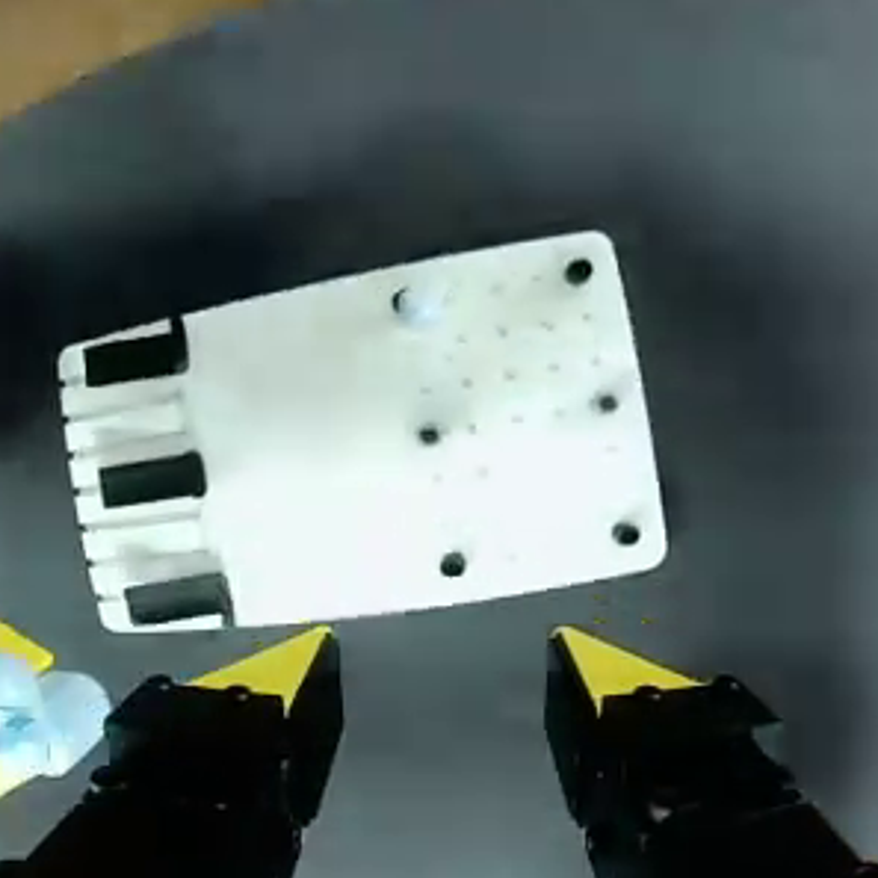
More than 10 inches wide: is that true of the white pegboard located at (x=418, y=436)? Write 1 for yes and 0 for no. 0
